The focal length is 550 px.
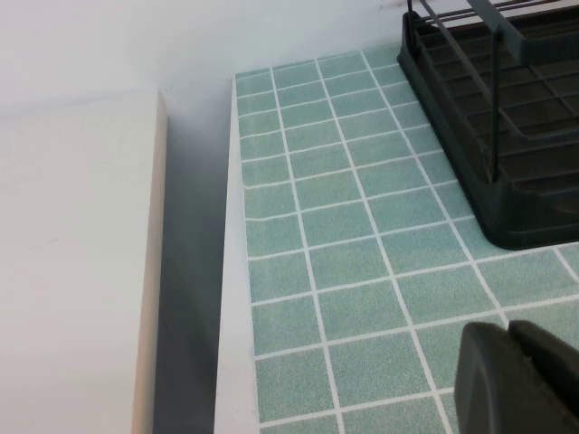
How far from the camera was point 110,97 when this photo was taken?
621 mm

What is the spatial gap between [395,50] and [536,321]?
0.368 meters

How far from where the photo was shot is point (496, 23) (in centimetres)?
27.2

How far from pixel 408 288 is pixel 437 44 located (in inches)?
12.13

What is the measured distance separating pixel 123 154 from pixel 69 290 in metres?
0.180

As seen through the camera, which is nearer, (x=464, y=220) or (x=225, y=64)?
(x=464, y=220)

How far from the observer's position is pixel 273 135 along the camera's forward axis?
0.487 m

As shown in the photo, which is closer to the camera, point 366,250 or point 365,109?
point 366,250

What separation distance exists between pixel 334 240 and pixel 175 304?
1.711 feet

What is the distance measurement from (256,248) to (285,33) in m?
0.296

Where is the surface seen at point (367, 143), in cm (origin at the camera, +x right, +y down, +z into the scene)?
(6.2, -6.5, 45.2)

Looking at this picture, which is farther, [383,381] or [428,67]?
[428,67]

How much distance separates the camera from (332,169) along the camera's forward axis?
1.415 ft

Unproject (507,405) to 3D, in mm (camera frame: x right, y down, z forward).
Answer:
(32, 27, 82)

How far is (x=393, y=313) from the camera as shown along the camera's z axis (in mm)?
311

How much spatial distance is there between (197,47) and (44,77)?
0.170 m

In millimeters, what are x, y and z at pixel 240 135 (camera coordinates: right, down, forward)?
(-47, -79, 498)

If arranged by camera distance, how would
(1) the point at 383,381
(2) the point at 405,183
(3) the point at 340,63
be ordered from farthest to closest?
(3) the point at 340,63, (2) the point at 405,183, (1) the point at 383,381

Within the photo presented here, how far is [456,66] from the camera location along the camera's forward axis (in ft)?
1.630

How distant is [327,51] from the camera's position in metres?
0.590

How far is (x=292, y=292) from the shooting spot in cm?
33.6

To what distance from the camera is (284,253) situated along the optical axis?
365 mm

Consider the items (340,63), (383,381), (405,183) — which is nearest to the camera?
(383,381)
